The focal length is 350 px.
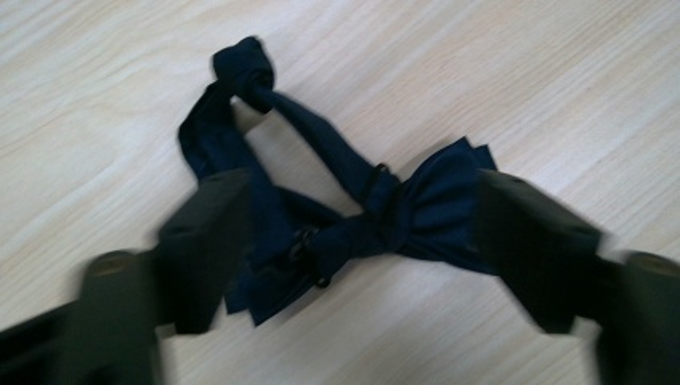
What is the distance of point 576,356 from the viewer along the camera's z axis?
0.475 ft

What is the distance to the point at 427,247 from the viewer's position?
0.132 m

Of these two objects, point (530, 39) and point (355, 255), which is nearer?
point (355, 255)

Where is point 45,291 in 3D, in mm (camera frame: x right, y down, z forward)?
(-119, 40, 139)

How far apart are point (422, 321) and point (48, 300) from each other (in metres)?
0.152

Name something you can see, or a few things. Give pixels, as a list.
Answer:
- dark navy bow tie (377, 217)

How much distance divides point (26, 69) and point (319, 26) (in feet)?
0.399

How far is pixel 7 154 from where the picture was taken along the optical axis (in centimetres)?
14.0

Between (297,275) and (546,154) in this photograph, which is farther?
(546,154)

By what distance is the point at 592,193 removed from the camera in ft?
0.481

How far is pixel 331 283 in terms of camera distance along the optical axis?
0.469ft

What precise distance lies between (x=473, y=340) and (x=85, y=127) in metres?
0.183

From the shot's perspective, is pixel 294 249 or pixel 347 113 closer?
pixel 294 249

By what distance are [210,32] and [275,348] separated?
0.133 m

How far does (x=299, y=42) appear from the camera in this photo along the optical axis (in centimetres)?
14.5

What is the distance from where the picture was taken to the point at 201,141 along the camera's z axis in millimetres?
128

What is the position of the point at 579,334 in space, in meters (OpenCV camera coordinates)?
(0.101, 0.060, 0.145)

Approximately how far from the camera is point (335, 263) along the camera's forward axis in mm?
119
